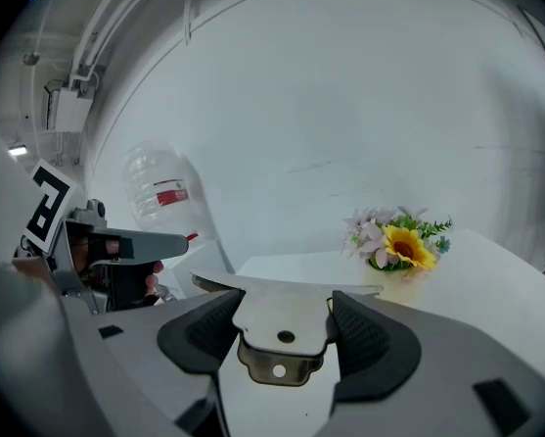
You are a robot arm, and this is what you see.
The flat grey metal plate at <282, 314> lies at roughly 3.1 in from the camera.
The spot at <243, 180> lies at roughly 24.3 in from the camera.
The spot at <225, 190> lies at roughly 26.0 in from the camera.
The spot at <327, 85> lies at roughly 16.0 in from the camera.
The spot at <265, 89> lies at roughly 19.0 in from the camera.
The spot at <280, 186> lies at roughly 22.3 in from the camera.
